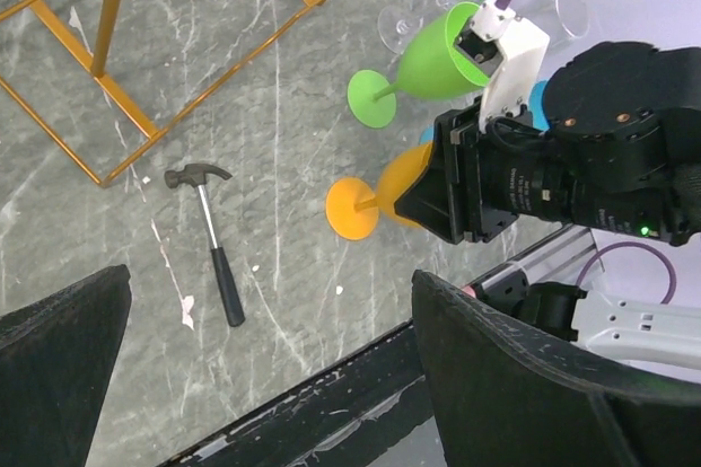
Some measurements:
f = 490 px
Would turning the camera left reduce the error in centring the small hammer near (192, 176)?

yes

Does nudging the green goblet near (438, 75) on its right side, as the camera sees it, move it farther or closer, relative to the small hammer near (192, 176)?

closer

